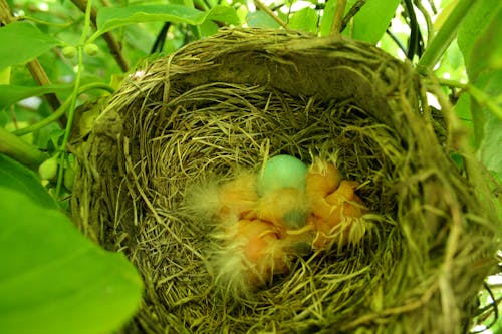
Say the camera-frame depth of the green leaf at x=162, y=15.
0.356 metres.

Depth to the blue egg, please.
0.400 metres.

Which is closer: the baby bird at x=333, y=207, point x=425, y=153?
Point x=425, y=153.

